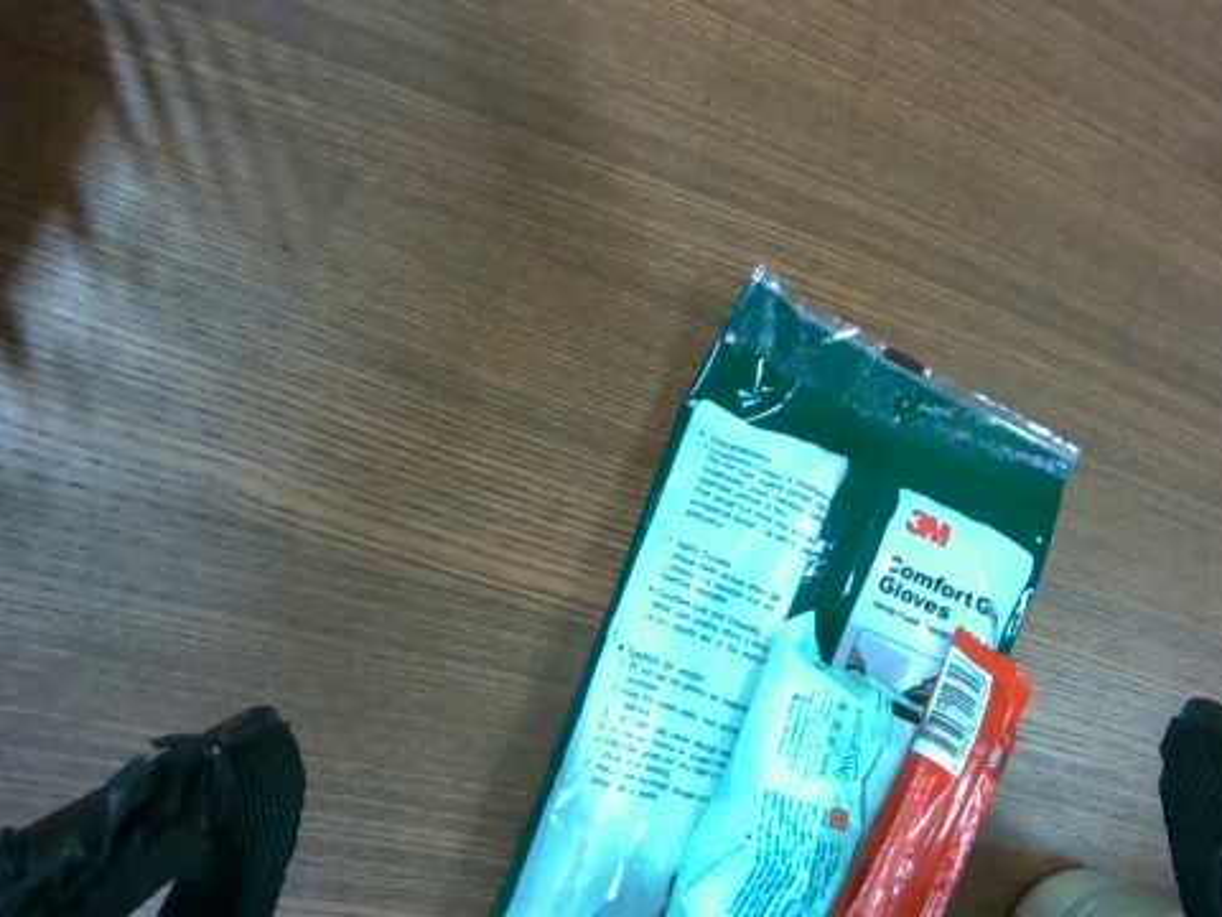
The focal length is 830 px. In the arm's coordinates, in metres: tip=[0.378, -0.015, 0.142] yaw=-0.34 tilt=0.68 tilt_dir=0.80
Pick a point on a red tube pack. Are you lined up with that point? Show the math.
Red tube pack: at (925, 829)
Spot straight below the gripper: (560, 653)
Gap right in the picture ≈ 0.091 m
Gap up in the picture ≈ -0.043 m
Picture right, in the arm's axes = (cos(yaw), sin(yaw)) = (cos(-0.34), sin(-0.34)) = (0.943, -0.333)
Picture up, in the arm's axes = (-sin(yaw), cos(yaw)) = (0.333, 0.943)
Move = gap right × picture right + gap up × picture up = 0.091 × (0.943, -0.333) + (-0.043) × (0.333, 0.943) = (0.071, -0.071) m
New position = tip + move = (0.378, -0.015) + (0.071, -0.071) = (0.449, -0.086) m
Length of the move = √(0.071² + (-0.071)²) = 0.100 m
Lined up (within 0.02 m)? 0.100 ≥ 0.02, so no
